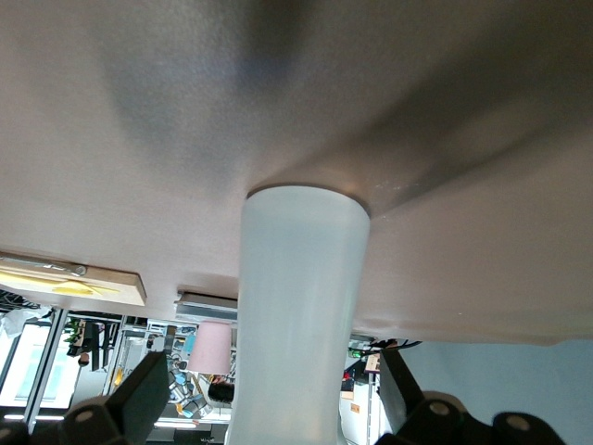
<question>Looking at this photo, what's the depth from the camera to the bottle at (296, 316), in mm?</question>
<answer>164 millimetres</answer>
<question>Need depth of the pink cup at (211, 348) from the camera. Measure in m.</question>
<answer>0.62 metres</answer>
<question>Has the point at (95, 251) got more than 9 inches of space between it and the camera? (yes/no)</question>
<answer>Yes</answer>
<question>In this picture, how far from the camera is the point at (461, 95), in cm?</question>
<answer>10 centimetres</answer>
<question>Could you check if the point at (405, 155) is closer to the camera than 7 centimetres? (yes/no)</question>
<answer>No</answer>
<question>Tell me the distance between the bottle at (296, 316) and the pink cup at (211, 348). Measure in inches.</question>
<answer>20 inches</answer>
